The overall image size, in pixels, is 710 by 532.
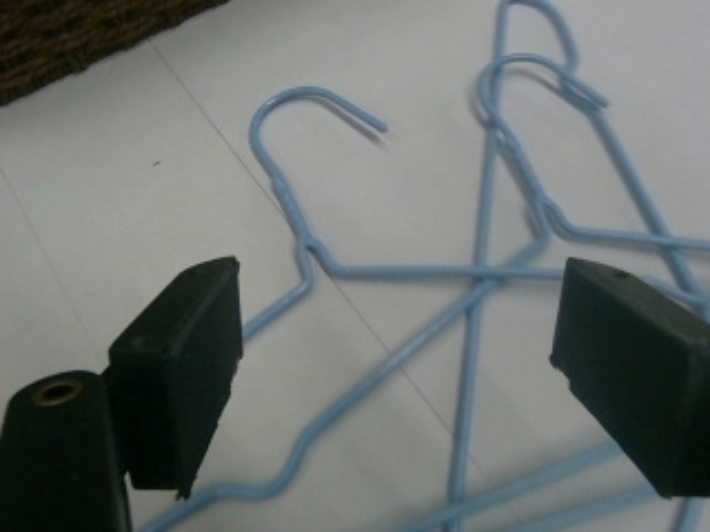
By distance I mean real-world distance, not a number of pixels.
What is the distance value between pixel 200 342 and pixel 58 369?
140 millimetres

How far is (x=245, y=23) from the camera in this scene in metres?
0.259

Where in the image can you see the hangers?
(484, 275)

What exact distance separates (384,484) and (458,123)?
0.545 feet

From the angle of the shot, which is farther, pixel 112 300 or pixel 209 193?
pixel 209 193

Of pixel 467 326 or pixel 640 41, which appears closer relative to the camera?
pixel 467 326

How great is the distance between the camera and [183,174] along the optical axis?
0.721ft

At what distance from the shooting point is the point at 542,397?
0.183m

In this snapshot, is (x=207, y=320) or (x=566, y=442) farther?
(x=566, y=442)

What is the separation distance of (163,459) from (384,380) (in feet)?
0.401

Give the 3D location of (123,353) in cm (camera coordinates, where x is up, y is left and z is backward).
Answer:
(-1.2, 3.2, -6.6)

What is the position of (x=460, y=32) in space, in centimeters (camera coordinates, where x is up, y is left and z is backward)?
(12.7, -5.7, -26.1)

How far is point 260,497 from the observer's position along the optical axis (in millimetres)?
166

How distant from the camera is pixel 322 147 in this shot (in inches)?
8.96

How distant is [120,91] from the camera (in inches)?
9.36

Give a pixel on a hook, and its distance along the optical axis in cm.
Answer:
[305,94], 24.0 cm

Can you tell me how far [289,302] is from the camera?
0.638 feet

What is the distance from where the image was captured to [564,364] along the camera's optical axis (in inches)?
3.80

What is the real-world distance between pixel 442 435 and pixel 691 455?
11.3 cm
